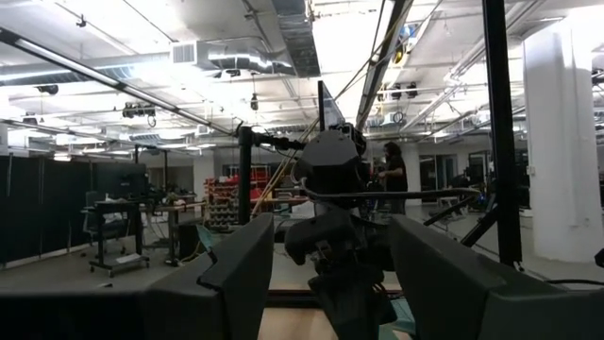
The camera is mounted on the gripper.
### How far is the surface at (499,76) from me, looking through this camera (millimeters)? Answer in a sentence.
The depth of the surface at (499,76) is 742 mm.

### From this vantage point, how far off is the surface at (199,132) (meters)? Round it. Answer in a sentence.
The surface at (199,132) lies at roughly 5.51 m from the camera.

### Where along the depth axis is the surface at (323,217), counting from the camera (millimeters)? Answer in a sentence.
In this image, the depth of the surface at (323,217) is roughly 266 mm.

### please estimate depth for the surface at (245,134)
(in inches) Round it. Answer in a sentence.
The surface at (245,134) has a depth from the camera of 45 in.

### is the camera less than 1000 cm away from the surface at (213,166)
Yes

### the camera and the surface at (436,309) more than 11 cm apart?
No

